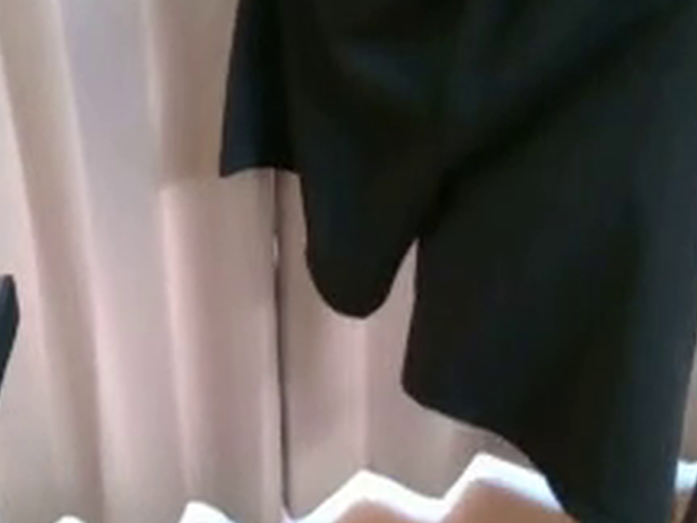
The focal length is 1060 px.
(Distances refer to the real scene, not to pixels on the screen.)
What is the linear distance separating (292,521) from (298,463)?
0.370 feet

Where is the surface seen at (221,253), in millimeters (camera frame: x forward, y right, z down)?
(1181, -143, -8)

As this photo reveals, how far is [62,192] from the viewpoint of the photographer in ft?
3.514

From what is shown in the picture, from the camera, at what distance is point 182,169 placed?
1.112m

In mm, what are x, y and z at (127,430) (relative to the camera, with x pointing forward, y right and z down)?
(1291, -275, 210)

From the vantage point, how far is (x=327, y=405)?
1378 mm

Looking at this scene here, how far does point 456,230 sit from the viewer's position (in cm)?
79.9

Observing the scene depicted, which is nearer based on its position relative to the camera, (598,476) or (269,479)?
(598,476)

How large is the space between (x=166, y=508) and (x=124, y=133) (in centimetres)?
59.9

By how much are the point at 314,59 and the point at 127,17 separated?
0.753 feet

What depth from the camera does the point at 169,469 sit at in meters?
1.392

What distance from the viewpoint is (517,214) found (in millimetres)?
722

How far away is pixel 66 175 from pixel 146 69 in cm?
13.5

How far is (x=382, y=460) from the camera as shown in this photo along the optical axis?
58.85 inches

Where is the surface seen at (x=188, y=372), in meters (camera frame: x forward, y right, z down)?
(1.305, -0.199, 0.139)

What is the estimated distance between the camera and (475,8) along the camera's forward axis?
651mm

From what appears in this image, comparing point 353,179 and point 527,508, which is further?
point 527,508

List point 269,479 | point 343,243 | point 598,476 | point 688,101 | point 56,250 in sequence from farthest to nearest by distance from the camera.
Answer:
point 269,479 > point 56,250 > point 343,243 > point 598,476 > point 688,101

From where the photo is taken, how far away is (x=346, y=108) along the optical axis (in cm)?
83.1

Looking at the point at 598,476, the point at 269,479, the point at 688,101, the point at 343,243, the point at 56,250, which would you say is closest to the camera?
the point at 688,101

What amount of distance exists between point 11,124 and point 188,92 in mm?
178

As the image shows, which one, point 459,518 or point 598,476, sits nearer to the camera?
point 598,476

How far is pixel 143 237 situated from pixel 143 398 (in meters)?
0.240
